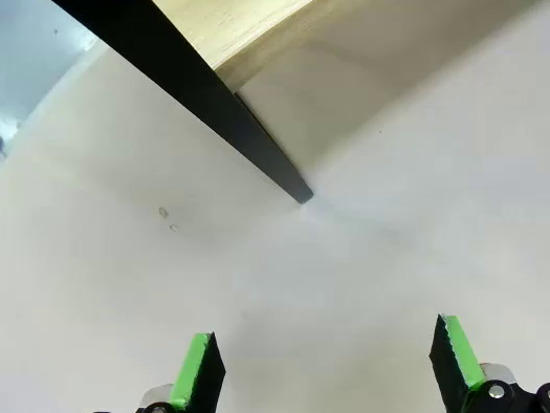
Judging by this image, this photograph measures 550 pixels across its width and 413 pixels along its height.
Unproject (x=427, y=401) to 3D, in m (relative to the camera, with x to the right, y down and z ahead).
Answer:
(0.098, 0.124, 0.207)

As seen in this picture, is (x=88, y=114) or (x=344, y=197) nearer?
(x=344, y=197)

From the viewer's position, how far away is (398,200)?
0.23 metres

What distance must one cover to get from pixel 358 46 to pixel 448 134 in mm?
89

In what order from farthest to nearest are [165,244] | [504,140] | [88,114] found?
[88,114]
[165,244]
[504,140]

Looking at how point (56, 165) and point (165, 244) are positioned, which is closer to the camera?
point (165, 244)

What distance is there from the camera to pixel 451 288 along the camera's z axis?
21.5cm

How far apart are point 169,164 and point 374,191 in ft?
0.48

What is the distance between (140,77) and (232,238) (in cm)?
15.6

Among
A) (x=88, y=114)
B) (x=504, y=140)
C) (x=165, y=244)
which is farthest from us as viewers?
(x=88, y=114)

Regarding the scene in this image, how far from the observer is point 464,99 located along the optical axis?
22.9cm

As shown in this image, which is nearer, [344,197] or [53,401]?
[344,197]

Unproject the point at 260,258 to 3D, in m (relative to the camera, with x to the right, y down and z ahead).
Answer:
(-0.010, 0.034, 0.245)

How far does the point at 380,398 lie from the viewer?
214mm

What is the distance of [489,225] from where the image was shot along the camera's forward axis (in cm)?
21.5

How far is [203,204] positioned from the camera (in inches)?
10.19

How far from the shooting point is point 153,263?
0.26 metres

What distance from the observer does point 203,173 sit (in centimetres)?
26.2

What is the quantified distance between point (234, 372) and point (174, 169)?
14.8 cm

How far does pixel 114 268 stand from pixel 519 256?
28.5cm

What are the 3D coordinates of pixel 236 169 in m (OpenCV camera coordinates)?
(-0.026, -0.025, 0.257)

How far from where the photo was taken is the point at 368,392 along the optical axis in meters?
0.22

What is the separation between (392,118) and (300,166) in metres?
0.07
